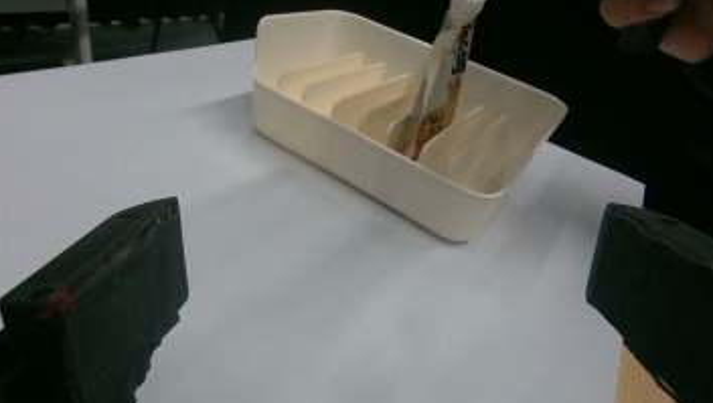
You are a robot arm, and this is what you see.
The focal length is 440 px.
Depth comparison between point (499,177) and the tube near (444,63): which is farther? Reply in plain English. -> It would be point (499,177).
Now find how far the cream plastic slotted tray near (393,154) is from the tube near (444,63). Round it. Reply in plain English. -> That's roughly 3 inches.
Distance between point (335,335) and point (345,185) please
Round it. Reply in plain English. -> 6 inches
